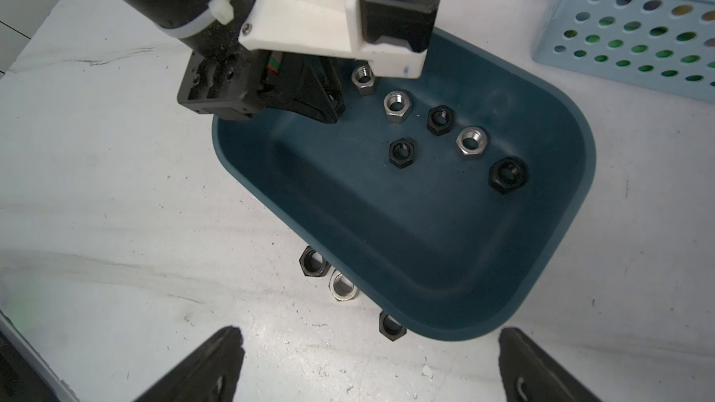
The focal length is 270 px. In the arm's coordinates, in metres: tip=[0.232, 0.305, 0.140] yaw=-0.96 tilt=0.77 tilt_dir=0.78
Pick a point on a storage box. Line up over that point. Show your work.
Storage box: at (369, 220)
Spot straight below the gripper: (389, 317)
Gap right in the image ≈ -0.021 m
Gap up in the image ≈ 0.064 m
Image right, in the arm's axes = (cos(yaw), sin(yaw)) = (cos(-0.96), sin(-0.96)) = (0.574, -0.819)
Image up, in the arm's axes = (-sin(yaw), cos(yaw)) = (0.819, 0.574)
Move = gap right × image right + gap up × image up = -0.021 × (0.574, -0.819) + 0.064 × (0.819, 0.574) = (0.040, 0.054) m
Goal = tip + move = (0.232, 0.305) + (0.040, 0.054) = (0.272, 0.359) m
Distance to move = √(0.040² + 0.054²) = 0.067 m
Lined up before the move (within 0.02 m)? 0.067 ≥ 0.02, so no
